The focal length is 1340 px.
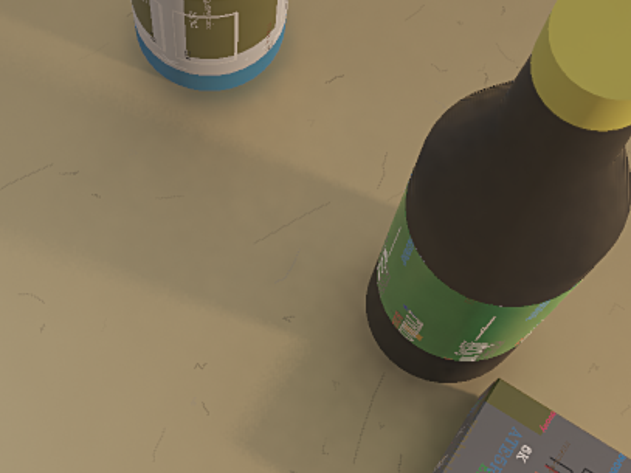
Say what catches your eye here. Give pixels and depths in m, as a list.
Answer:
- bottle (524, 183): 0.341 m

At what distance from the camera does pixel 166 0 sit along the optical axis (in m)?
0.468

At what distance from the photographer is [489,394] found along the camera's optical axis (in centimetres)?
46.8

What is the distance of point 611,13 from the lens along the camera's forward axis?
0.295 metres

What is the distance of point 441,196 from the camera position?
36.8 centimetres

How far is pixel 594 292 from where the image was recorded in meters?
0.519

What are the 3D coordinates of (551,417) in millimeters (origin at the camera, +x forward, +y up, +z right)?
(466, -63, 81)

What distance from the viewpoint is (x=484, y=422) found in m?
0.464

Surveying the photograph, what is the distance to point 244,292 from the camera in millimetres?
510

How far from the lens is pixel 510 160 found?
1.110 feet

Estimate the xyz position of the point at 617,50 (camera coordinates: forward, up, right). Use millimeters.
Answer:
(293, 39, 63)
